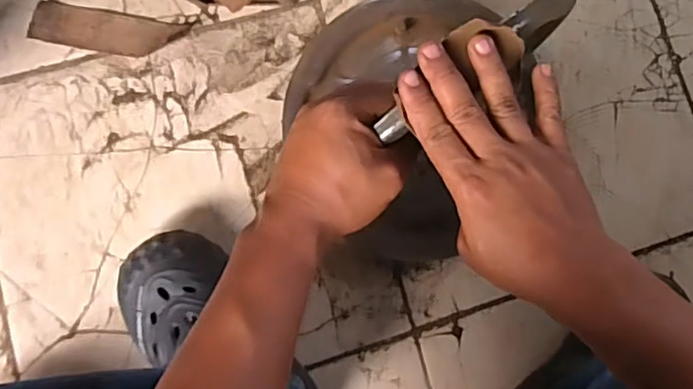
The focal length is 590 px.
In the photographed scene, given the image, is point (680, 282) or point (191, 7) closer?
point (680, 282)

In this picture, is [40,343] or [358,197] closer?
[358,197]

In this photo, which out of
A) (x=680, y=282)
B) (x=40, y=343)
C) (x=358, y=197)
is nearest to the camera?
(x=358, y=197)

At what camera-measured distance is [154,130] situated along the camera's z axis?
28.33 inches

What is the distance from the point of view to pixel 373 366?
0.682 meters

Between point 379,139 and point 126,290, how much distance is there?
0.385 metres

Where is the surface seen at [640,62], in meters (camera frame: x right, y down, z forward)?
(0.363, -0.161, 0.658)

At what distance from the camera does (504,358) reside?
65.6 centimetres

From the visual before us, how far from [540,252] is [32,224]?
1.963ft

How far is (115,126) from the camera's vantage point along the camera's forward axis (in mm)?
725

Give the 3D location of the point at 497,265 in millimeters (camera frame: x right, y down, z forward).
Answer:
(87, 41, 332)

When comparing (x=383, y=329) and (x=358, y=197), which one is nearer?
(x=358, y=197)

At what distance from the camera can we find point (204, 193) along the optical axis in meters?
0.703

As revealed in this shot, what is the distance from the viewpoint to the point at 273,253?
0.349 metres

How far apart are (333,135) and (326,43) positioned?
323 mm

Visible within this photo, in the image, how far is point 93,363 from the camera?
0.704 m

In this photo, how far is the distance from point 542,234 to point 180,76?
0.520 meters

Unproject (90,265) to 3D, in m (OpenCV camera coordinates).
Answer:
(-0.263, 0.071, 0.718)

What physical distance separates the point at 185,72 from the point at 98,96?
0.097m

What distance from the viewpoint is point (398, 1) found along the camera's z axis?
65.4 centimetres

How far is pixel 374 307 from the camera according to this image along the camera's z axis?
0.684 metres

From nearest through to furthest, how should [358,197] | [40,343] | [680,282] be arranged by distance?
1. [358,197]
2. [680,282]
3. [40,343]

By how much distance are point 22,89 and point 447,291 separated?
20.66 inches
